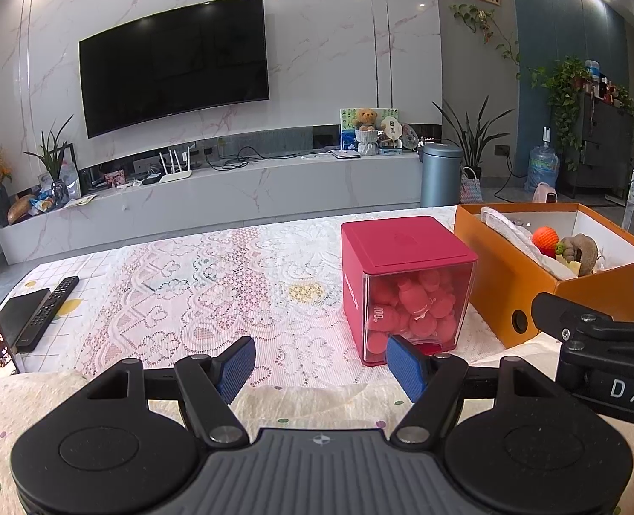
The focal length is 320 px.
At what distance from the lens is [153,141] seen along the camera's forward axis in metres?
1.727

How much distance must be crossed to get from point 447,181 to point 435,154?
16.7 cm

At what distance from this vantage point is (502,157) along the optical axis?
7.050ft

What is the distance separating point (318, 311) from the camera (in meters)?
0.412

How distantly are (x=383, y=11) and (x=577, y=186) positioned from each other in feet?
7.058

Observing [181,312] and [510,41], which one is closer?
[181,312]

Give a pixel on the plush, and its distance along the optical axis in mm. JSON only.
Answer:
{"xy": [583, 252], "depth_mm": 278}

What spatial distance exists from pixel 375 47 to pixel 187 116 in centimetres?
123.7

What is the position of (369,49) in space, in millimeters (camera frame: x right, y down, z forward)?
(317, -1304, 1674)

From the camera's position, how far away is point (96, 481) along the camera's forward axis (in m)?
0.037

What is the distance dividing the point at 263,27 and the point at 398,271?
1805mm

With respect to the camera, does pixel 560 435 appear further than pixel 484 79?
No

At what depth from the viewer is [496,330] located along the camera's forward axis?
0.337 meters

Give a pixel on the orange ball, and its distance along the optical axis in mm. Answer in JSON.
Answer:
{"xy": [545, 238], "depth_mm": 334}

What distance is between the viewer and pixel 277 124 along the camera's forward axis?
182.9 centimetres

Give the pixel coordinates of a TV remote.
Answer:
(49, 308)

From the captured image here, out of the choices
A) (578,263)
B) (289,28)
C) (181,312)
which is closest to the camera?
(578,263)

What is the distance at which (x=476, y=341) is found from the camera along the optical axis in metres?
0.335

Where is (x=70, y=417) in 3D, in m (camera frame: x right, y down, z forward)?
(-0.059, 0.038, 0.052)

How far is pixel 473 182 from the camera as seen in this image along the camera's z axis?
5.927 feet
